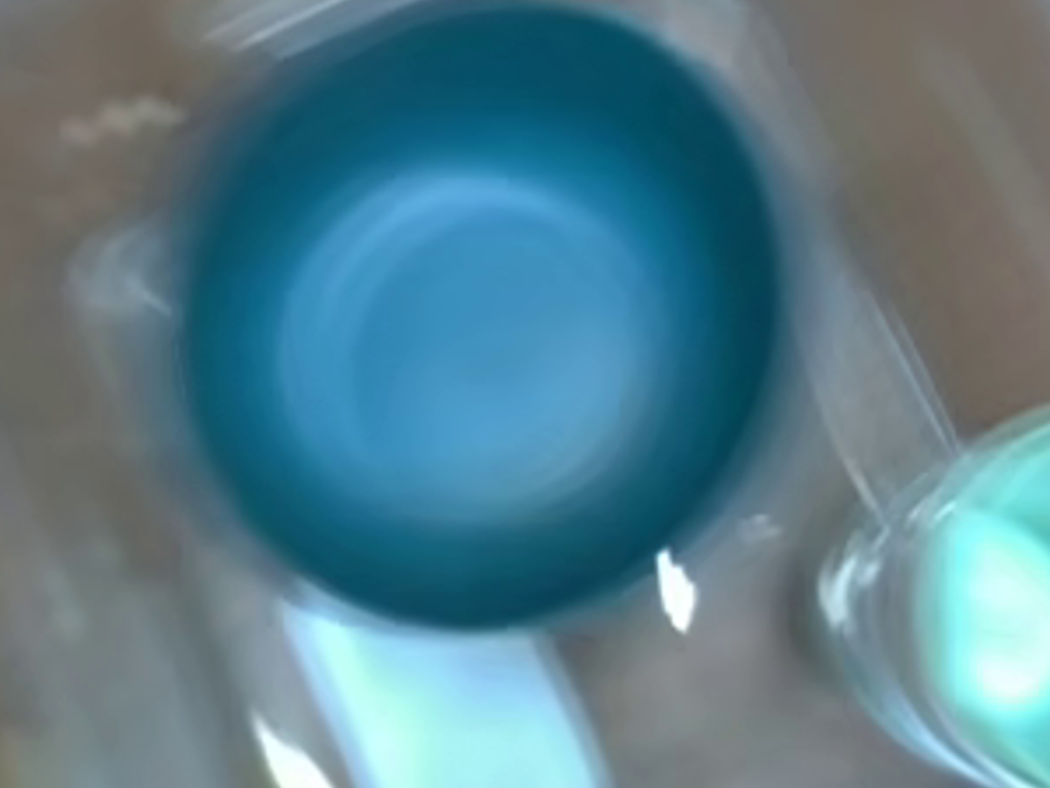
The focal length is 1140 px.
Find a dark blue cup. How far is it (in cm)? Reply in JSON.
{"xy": [484, 232], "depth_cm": 35.0}
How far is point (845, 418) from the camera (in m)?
0.36
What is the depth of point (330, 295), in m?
0.35
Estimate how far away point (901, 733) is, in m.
0.34
